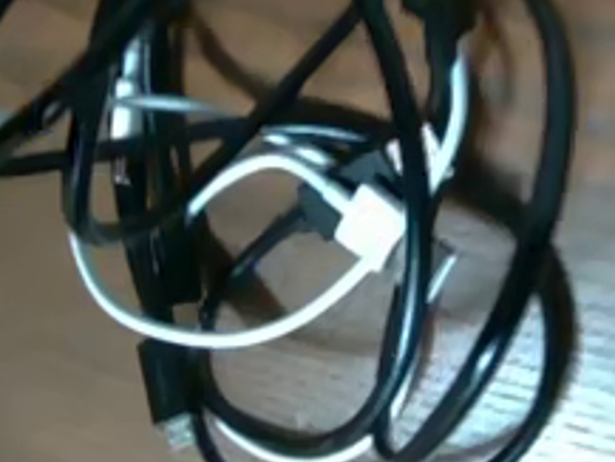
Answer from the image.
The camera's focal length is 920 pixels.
Which has the larger depth value, the point at <29, 435> or the point at <230, 228>? the point at <29, 435>
Estimate, in the real 3D scene, the distance from the point at <585, 219> to the point at <352, 26>. roughly 0.067m
Estimate the distance that separates the point at <29, 435> and the point at <103, 137>. roughly 0.106m
is the point at <358, 41> closer than 0.26m to the camera yes
Quick one: depth of the point at <352, 26>? roughly 0.207m
How far from the camera would you say the point at <103, 137> is? roughly 0.227m
In this picture, how far from the camera is the point at <585, 219>? roughly 0.188m
Camera-to-point at <92, 157> range? roughly 0.217m
